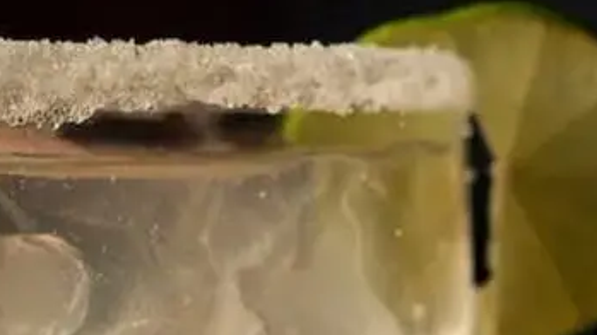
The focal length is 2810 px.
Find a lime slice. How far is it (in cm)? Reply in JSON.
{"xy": [555, 168], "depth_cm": 35.8}
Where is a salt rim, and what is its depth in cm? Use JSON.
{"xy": [43, 79], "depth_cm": 28.0}
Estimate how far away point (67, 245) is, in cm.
28.4
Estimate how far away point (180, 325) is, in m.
0.287
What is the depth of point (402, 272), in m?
0.302
